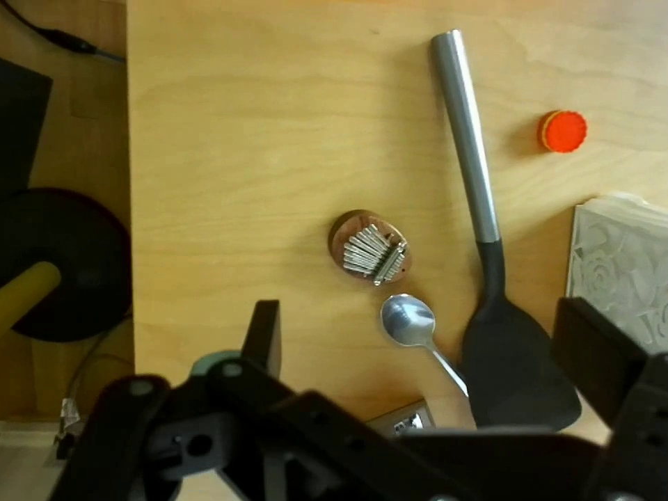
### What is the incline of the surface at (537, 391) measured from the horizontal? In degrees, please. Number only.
3

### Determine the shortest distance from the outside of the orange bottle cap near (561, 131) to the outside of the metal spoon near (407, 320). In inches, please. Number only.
6.1

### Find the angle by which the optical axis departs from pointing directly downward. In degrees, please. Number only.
18

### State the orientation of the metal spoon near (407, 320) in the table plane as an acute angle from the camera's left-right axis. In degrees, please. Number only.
49

